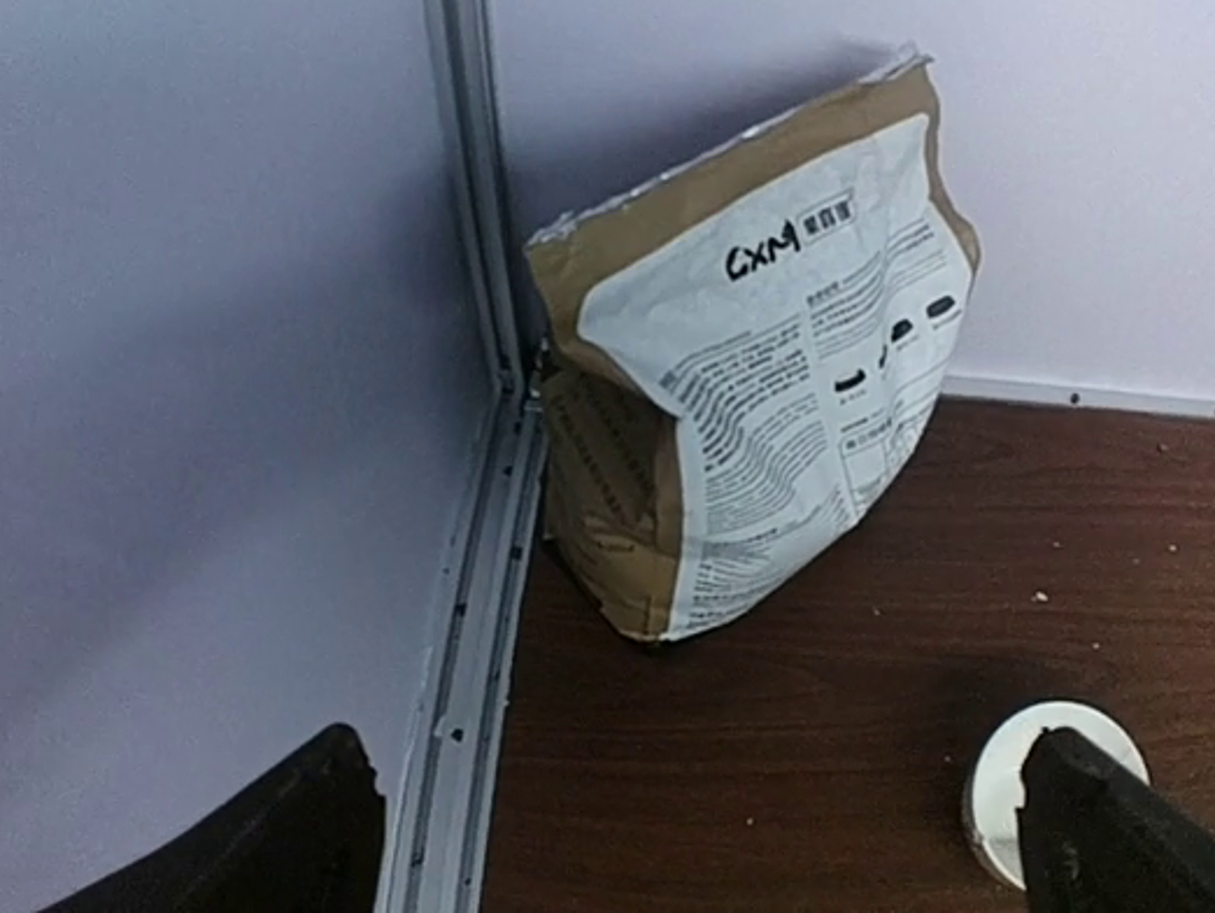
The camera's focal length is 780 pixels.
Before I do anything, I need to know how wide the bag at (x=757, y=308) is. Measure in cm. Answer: Maybe 26.8 cm.
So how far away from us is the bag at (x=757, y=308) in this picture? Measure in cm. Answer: Close to 35.2 cm.
